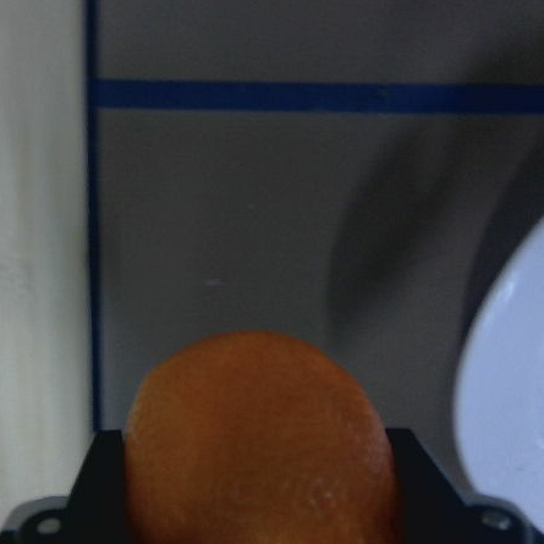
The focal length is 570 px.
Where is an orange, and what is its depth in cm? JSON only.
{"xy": [257, 445], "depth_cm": 12.3}
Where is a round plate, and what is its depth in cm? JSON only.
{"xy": [523, 390], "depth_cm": 22.4}
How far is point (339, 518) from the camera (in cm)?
11.6
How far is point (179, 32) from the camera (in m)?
0.18
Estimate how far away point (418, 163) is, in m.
0.20
